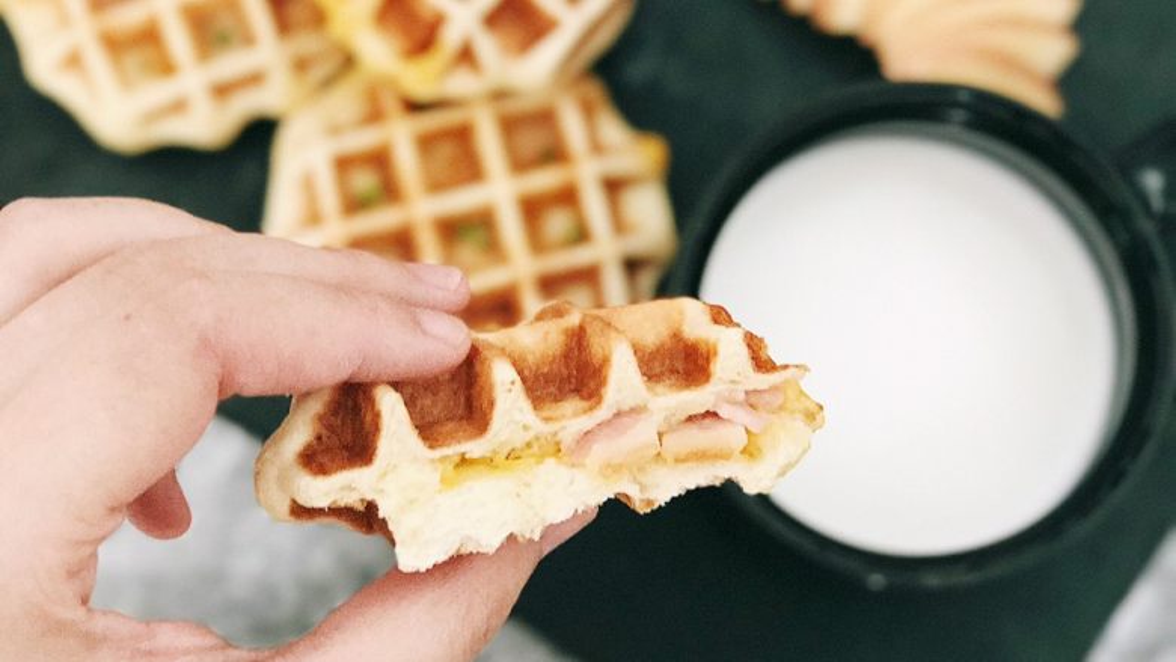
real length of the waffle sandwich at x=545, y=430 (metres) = 0.088
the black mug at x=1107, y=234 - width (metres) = 0.095
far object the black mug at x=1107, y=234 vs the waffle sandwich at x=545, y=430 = black mug
